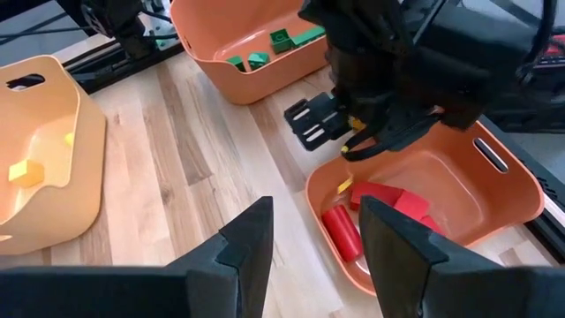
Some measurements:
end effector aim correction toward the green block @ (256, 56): 61mm to the left, 52mm up
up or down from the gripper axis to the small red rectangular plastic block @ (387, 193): down
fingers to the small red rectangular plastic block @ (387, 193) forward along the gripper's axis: 208mm
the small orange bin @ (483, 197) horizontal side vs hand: right
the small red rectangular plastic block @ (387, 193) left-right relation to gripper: right
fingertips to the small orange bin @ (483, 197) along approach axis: 199mm
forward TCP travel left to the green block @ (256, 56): 415mm
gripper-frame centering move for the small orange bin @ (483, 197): 219mm to the right, 100mm down
